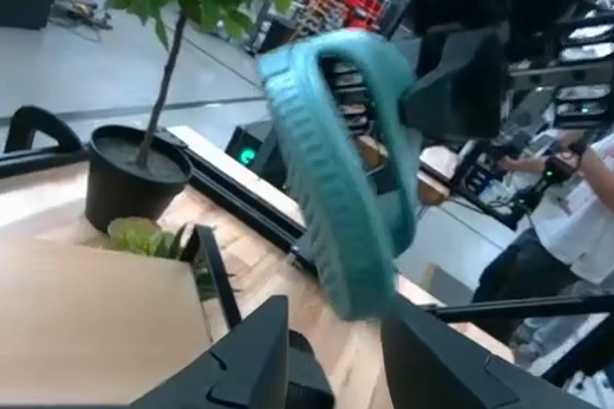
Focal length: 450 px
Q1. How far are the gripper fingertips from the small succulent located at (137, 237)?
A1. about 371 mm

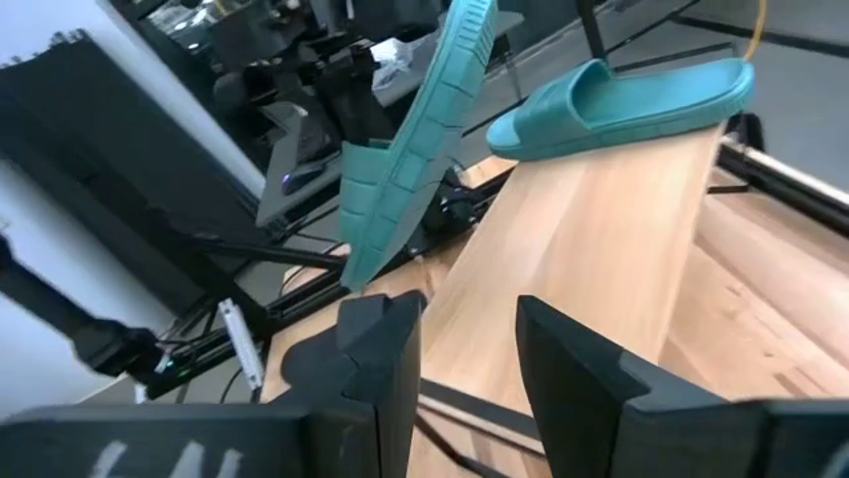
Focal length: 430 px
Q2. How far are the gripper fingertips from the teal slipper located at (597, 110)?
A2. about 400 mm

